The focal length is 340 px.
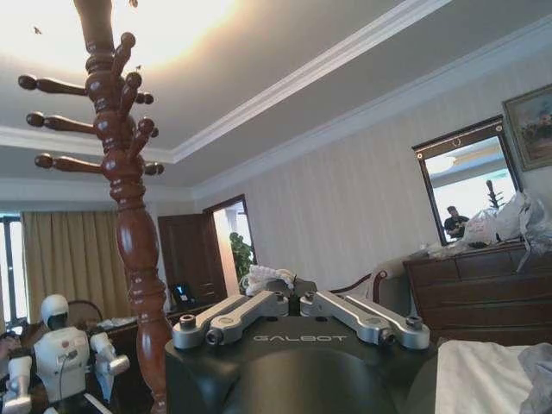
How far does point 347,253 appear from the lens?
12.245ft

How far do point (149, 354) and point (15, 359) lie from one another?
1802 millimetres

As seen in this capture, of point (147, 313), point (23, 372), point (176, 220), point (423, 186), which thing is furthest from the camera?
point (176, 220)

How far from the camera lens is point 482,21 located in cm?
246.6

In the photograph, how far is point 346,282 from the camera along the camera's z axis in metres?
3.74

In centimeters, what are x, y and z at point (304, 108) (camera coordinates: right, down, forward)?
(31.1, -98.7, 329.0)

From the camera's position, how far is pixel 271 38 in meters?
2.37

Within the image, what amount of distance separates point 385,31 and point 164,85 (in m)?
1.72

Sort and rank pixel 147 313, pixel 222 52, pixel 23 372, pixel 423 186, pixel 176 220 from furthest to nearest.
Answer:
1. pixel 176 220
2. pixel 423 186
3. pixel 222 52
4. pixel 23 372
5. pixel 147 313

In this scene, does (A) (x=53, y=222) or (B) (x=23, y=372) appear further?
(A) (x=53, y=222)

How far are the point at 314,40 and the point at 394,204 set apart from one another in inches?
69.23

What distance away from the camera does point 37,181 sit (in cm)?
367.9

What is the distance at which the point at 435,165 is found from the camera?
3091mm

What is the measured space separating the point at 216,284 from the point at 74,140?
2761 millimetres

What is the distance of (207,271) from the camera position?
5.00m

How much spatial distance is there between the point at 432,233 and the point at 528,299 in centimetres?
97.9

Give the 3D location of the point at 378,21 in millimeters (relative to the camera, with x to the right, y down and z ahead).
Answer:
(762, -1348, 2408)

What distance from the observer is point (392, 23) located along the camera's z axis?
237.7 cm

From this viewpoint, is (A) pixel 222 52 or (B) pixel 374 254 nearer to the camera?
(A) pixel 222 52

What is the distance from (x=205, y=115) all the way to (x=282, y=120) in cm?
77.4

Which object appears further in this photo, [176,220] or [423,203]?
[176,220]

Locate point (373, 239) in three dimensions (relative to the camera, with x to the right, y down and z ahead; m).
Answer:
(1.066, 0.314, 3.538)

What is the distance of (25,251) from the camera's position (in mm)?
3913
